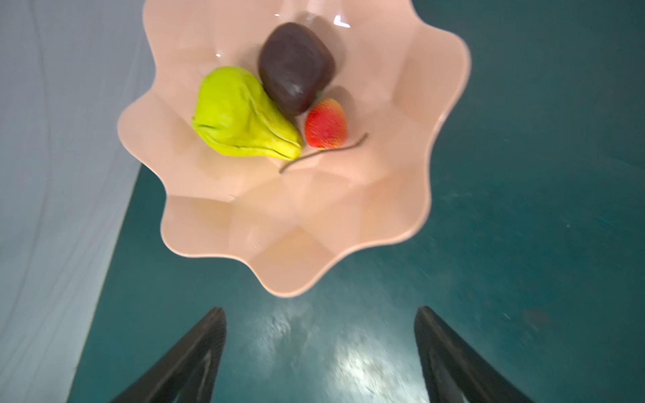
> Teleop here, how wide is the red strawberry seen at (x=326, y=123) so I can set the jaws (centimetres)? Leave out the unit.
3.4
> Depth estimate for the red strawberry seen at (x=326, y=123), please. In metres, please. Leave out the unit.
0.181
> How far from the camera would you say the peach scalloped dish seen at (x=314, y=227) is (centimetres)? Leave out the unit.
19.0
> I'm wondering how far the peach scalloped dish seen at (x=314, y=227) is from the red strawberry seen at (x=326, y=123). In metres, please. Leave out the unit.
0.079
